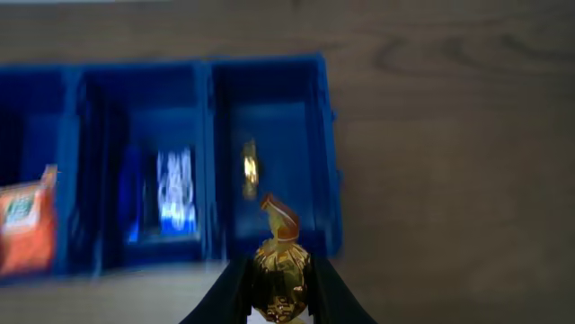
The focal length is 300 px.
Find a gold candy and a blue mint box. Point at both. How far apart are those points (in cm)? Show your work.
Gold candy: at (282, 257), depth ≈ 8.7 cm
Blue mint box: at (88, 112), depth ≈ 23.3 cm
Offset across the image ≈ 17.1 cm
Depth offset = 23.3 - 8.7 = 14.6 cm
Straight-line distance = sqrt(offset across the image^2 + depth offset^2) = sqrt(17.1^2 + 14.6^2) = 22.5 cm
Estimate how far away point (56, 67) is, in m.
0.227
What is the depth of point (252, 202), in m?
0.292
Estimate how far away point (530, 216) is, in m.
0.311
